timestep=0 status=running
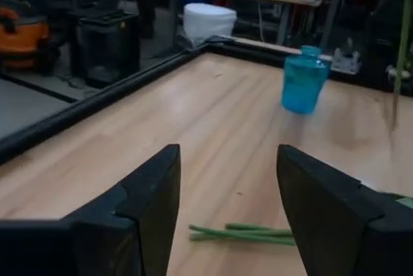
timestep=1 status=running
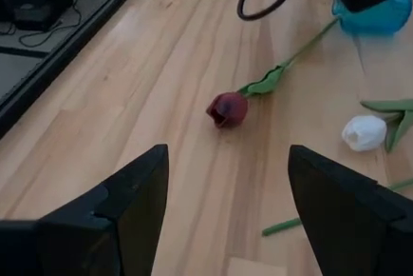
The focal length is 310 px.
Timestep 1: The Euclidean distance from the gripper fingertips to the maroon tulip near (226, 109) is 19.7 cm.
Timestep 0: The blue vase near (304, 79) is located 38.5 cm from the end effector's fingertips.
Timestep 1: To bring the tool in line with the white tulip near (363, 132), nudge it right.
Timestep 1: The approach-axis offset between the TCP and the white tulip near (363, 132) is 15.8 cm.
